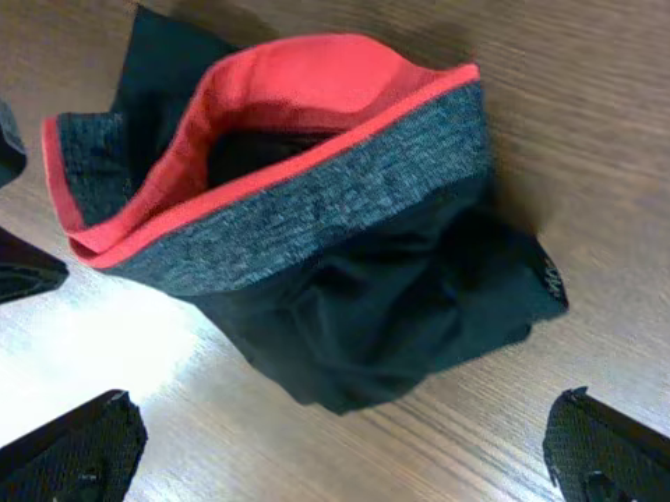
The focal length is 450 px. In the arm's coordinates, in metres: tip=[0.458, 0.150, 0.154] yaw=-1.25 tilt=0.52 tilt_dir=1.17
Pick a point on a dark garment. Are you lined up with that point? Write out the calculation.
Dark garment: pixel (363, 278)
Spot straight below the gripper: (448, 304)
Gap right in the picture ≈ -0.039 m
Gap up in the picture ≈ 0.011 m
Picture right, in the arm's axes = (cos(yaw), sin(yaw)) = (cos(-1.25), sin(-1.25)) = (0.315, -0.949)
Picture up, in the arm's axes = (-sin(yaw), cos(yaw)) = (0.949, 0.315)
Move = gap right × picture right + gap up × picture up = -0.039 × (0.315, -0.949) + 0.011 × (0.949, 0.315) = (-0.002, 0.040) m
Goal = tip + move = (0.458, 0.150) + (-0.002, 0.040) = (0.456, 0.190) m
Distance to move = √((-0.002)² + 0.040²) = 0.040 m
Lined up (within 0.02 m)? 0.040 ≥ 0.02, so no
